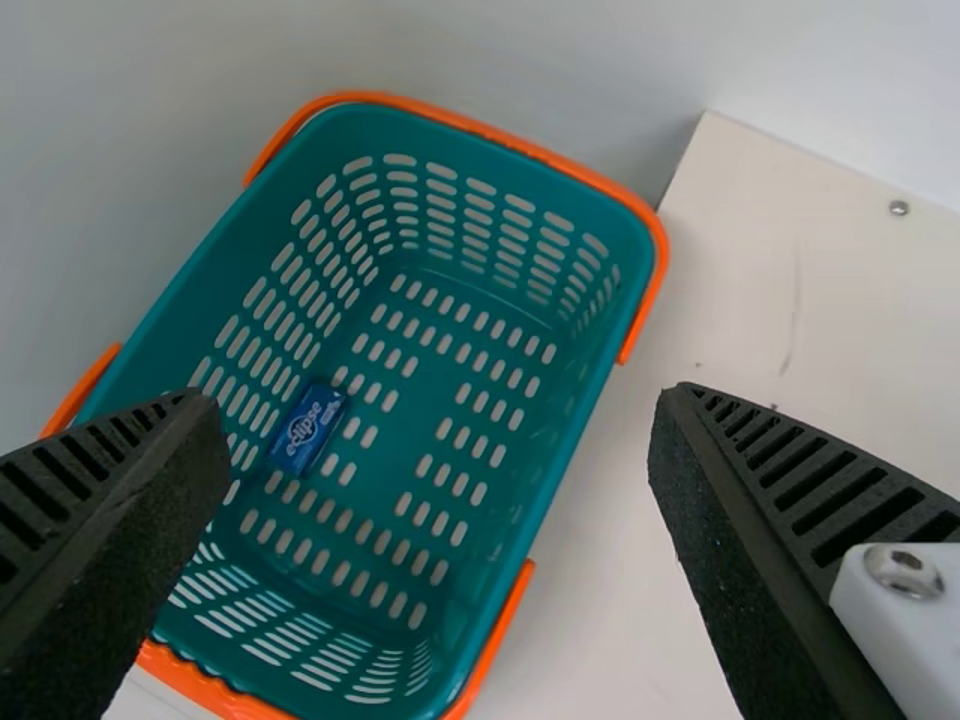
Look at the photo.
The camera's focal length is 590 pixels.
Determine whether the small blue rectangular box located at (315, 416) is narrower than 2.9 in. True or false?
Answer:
true
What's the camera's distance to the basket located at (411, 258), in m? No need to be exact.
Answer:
~0.57 m
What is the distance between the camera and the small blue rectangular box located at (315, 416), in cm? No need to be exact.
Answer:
~51 cm
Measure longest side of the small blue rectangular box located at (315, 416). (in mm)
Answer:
~79 mm
